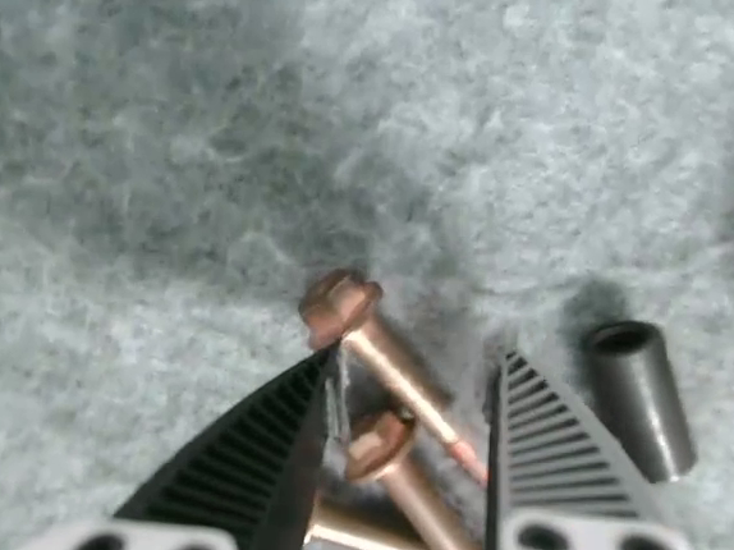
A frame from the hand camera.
Operator: Which would the camera see as farther away: the point at (707, 180) or the point at (223, 504)?
[a] the point at (707, 180) [b] the point at (223, 504)
Robot: [a]
Operator: Where along the depth axis is the point at (258, 380), counting from the camera?
[a] 6.4 cm [b] 12.9 cm [c] 25.7 cm [d] 51.4 cm
Robot: [b]
Operator: Report the depth value at the point at (209, 262).
[a] 12.2 cm [b] 6.0 cm
Robot: [a]
Operator: How far is the point at (209, 262) to the point at (223, 504)?
[a] 5.2 cm [b] 3.0 cm
Robot: [a]
Operator: Not the pixel distance, the real one: how far is the point at (707, 180) from the point at (258, 380)?
[a] 42.8 cm [b] 11.1 cm [c] 84.3 cm [d] 21.8 cm
Robot: [b]
Operator: depth of the point at (92, 219)
[a] 11.7 cm [b] 5.7 cm
Robot: [a]
Operator: Please report the distance between the lens and the point at (18, 12).
[a] 5.0 cm [b] 10.8 cm
Robot: [b]
Operator: Distance of the point at (248, 248) from the lens?
[a] 12.2 cm [b] 17.8 cm
Robot: [a]
